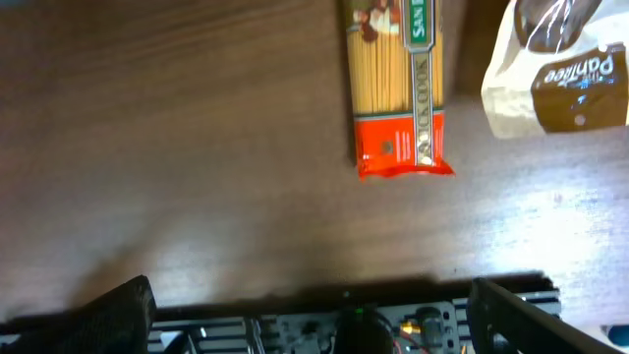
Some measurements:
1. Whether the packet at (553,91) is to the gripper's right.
yes
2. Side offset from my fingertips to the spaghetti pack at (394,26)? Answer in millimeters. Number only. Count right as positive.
68
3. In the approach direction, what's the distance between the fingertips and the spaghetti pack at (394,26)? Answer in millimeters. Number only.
222
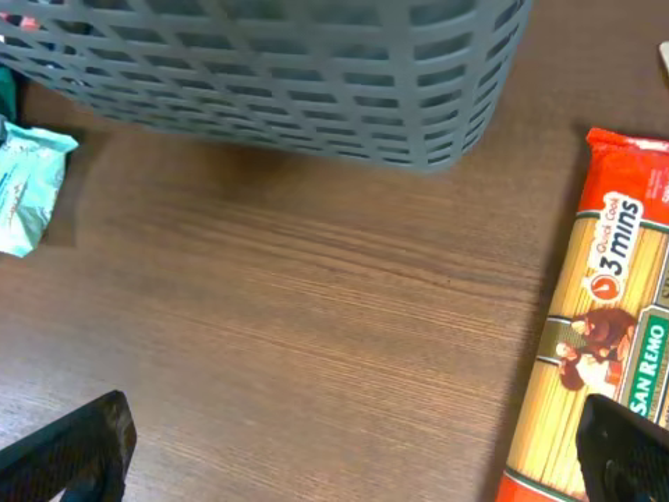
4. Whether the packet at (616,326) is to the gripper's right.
yes
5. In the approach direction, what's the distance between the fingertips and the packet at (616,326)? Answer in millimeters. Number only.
169
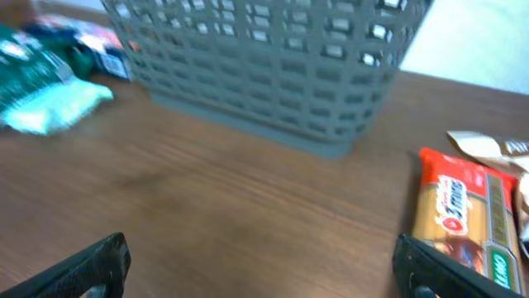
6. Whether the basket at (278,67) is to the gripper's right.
yes
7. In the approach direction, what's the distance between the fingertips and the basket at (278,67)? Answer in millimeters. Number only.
213
